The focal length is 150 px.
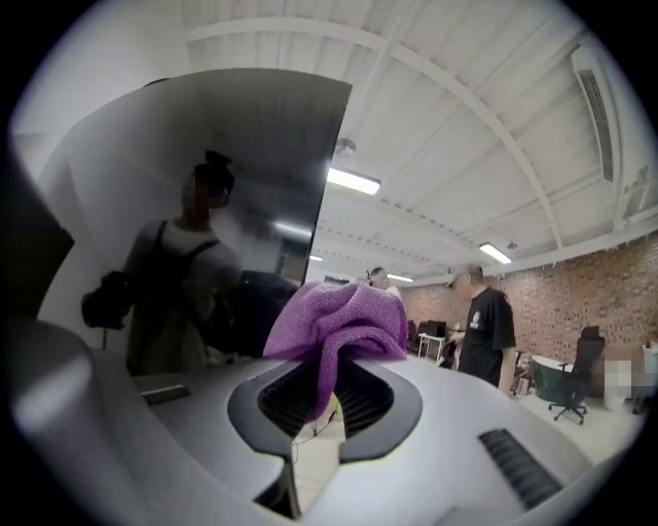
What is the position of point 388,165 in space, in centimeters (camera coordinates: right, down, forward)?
(68.1, -116.6, 160.5)

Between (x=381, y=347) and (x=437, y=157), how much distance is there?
202.7 cm

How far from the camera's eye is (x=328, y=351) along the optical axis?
0.089 meters

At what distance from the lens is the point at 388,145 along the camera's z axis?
1338 millimetres

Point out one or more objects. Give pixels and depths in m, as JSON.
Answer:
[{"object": "purple cloth", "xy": [335, 325], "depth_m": 0.095}]

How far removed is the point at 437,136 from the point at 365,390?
6.259 ft

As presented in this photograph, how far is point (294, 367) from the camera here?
71mm

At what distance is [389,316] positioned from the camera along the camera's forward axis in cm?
9.7

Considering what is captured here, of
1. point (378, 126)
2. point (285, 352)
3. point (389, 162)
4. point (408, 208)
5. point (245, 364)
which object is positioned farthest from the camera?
point (408, 208)

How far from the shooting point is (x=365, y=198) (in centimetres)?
228.7

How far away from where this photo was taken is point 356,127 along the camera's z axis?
48.13 inches

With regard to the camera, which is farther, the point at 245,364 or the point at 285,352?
the point at 285,352

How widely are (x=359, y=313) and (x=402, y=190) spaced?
2.341 metres

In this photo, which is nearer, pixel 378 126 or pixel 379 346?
pixel 379 346

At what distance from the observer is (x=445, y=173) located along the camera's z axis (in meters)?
1.429

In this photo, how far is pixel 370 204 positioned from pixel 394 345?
2496mm

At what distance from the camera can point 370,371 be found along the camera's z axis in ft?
0.219

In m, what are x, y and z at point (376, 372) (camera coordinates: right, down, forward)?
(0.022, 0.053, 0.065)
